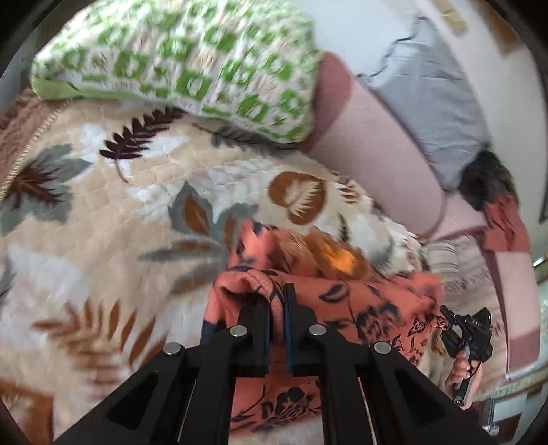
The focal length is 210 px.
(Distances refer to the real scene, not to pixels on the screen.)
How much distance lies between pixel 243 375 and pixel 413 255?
73.6cm

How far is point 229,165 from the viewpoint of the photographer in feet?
0.976

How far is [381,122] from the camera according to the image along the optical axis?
1.506 feet

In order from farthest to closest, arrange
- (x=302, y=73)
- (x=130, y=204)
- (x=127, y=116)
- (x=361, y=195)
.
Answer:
(x=361, y=195), (x=302, y=73), (x=127, y=116), (x=130, y=204)

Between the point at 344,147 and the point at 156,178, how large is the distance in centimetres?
42.2

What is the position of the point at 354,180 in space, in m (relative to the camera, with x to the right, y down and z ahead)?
(0.219, -0.115, 0.540)

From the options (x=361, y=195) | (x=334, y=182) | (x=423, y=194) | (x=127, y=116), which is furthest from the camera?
(x=423, y=194)

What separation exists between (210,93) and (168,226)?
0.605 ft

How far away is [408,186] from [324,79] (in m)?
0.411

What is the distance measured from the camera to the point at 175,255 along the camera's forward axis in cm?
20.7

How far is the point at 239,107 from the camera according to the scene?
10.65 inches

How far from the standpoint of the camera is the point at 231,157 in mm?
304

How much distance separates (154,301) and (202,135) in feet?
0.777

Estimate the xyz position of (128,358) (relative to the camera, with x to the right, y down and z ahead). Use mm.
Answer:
(-135, 123, 129)

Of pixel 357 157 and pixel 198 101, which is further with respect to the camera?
pixel 357 157

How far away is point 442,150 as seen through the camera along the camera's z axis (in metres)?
0.546

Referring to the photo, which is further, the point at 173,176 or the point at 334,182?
the point at 334,182

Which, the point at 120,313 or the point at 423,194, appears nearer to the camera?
the point at 120,313

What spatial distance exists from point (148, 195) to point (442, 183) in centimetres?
94.0

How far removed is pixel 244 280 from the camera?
0.104m

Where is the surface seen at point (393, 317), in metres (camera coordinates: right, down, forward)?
(0.099, 0.077, 0.142)

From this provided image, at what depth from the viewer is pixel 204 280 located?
0.215 meters

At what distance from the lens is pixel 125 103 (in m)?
0.225
